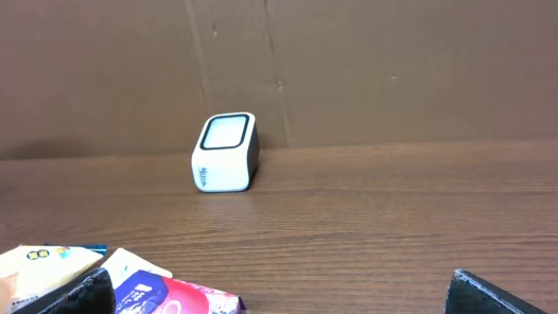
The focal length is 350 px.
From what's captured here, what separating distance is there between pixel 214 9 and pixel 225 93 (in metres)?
0.15

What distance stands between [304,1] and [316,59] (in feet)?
0.30

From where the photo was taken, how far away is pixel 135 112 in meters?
0.72

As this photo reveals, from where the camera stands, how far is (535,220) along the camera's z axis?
0.37m

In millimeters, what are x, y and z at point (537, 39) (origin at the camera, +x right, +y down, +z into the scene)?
(370, -168, 491)

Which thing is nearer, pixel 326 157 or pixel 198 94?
pixel 326 157

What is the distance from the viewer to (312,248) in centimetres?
38.5

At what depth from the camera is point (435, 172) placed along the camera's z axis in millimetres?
494

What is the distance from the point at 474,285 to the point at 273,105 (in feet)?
1.87

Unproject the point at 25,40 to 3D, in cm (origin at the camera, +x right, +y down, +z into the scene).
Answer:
(-52.8, -24.2, 71.3)

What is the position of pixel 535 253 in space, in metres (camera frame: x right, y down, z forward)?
(0.249, 0.093, 0.330)

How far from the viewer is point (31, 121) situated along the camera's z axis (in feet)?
2.66

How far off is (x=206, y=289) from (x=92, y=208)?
1.212ft

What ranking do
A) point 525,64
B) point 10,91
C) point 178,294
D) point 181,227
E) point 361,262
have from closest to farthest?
1. point 178,294
2. point 361,262
3. point 181,227
4. point 525,64
5. point 10,91

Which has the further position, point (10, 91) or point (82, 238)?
point (10, 91)

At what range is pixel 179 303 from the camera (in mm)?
262

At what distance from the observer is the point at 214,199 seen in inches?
20.44

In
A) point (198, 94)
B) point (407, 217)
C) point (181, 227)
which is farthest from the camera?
point (198, 94)

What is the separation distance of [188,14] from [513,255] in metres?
0.58

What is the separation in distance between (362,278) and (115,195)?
1.445 ft

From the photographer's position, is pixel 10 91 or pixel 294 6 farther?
pixel 10 91

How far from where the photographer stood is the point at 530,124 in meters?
0.54

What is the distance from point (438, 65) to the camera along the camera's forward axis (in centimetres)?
53.7
